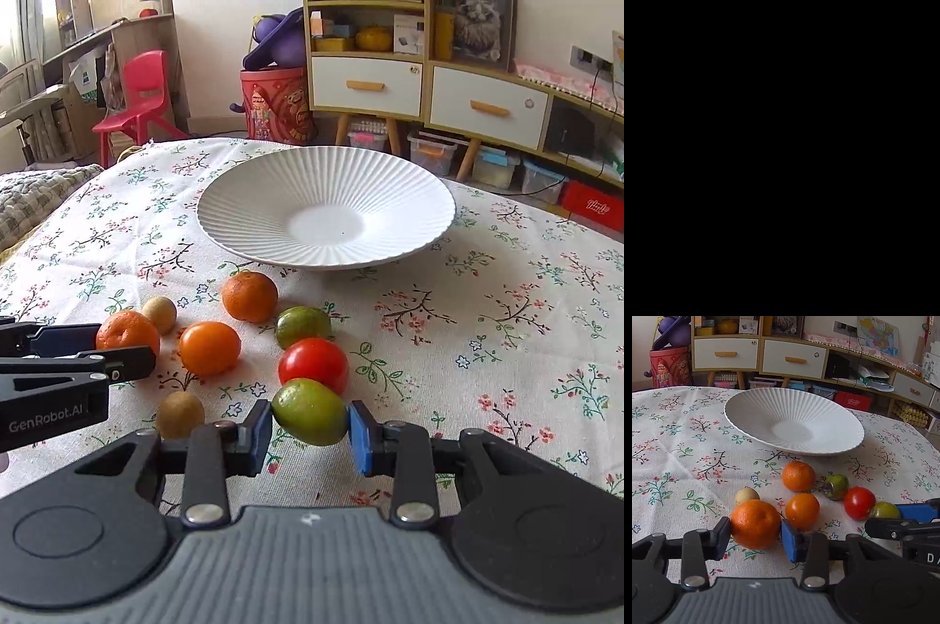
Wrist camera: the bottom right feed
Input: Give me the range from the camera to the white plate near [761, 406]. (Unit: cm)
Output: 33.8 cm.
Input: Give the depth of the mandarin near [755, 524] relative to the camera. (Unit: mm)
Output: 141 mm.
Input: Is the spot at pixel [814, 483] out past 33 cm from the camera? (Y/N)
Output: N.
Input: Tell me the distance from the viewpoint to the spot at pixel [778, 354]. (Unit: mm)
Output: 1032 mm.
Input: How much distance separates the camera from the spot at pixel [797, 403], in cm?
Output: 36.7 cm.
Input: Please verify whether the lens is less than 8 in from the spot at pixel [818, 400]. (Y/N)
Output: N.
